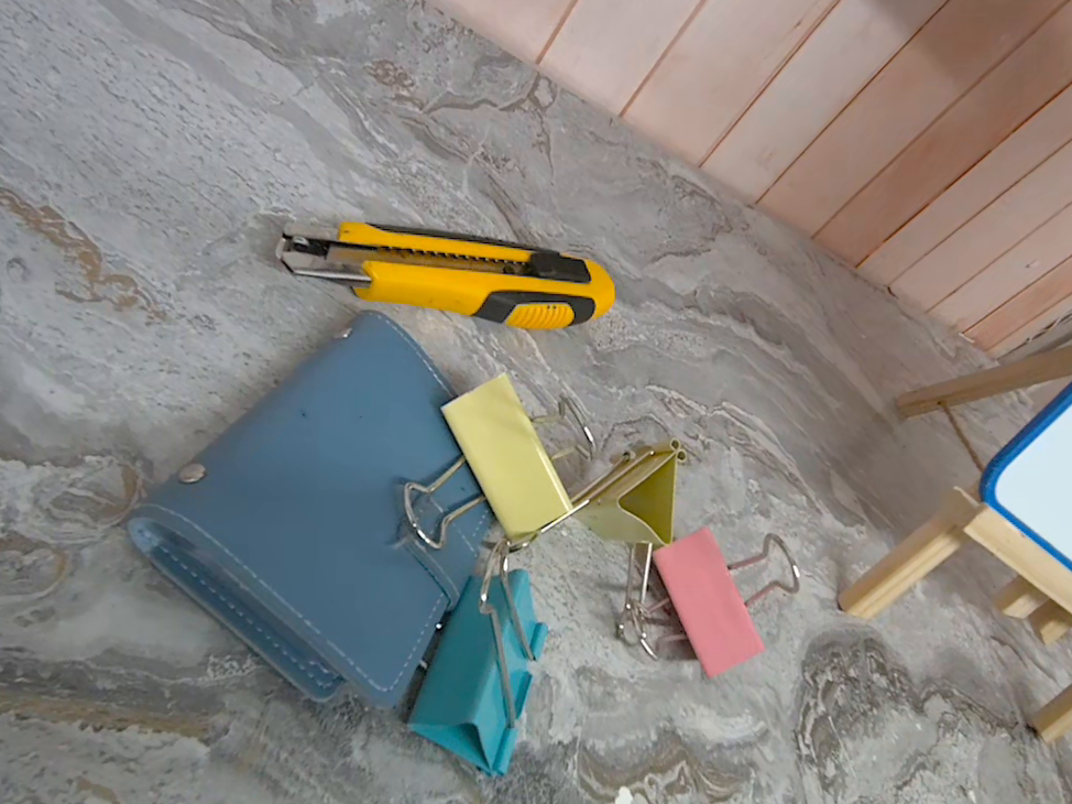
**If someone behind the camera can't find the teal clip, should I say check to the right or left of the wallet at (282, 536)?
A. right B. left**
A

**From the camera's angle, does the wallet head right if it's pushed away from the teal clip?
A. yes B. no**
B

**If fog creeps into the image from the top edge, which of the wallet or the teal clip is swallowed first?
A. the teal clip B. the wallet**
B

